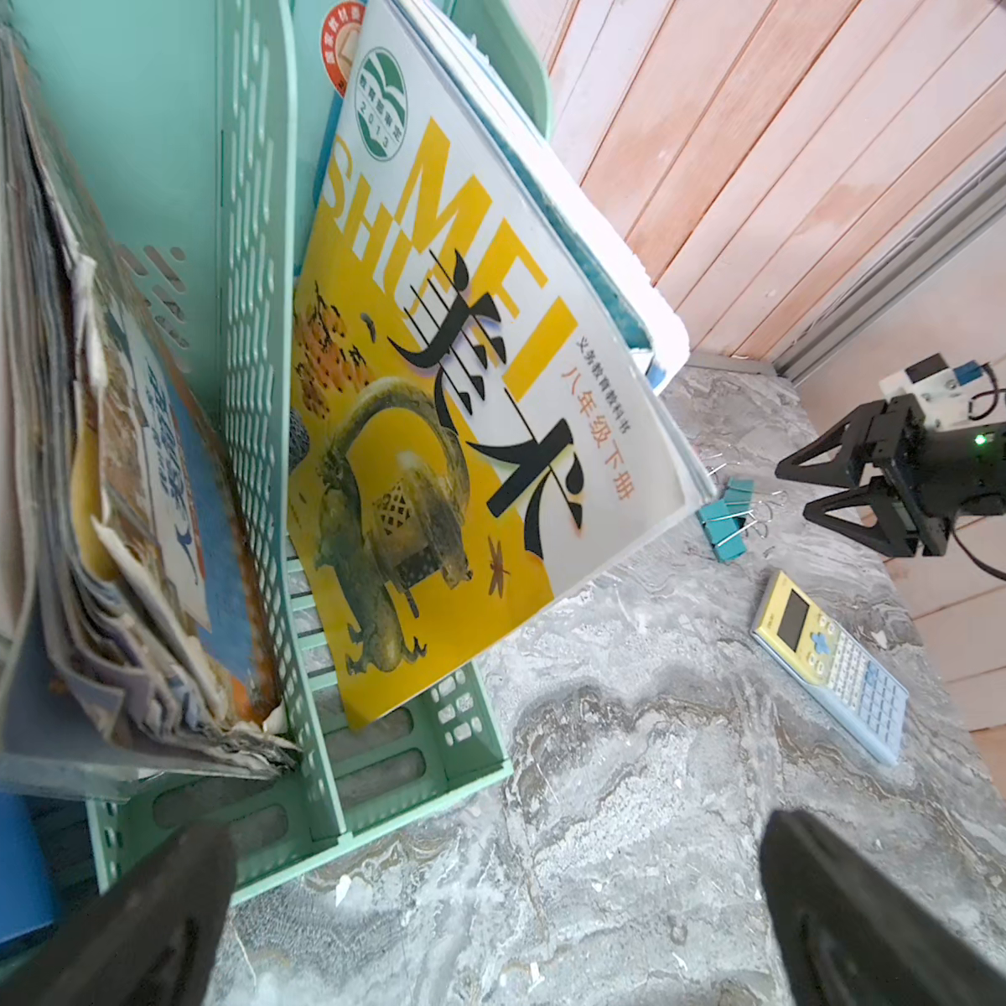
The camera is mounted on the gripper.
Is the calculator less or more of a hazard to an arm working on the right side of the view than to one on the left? more
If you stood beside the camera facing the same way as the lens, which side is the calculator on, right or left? right
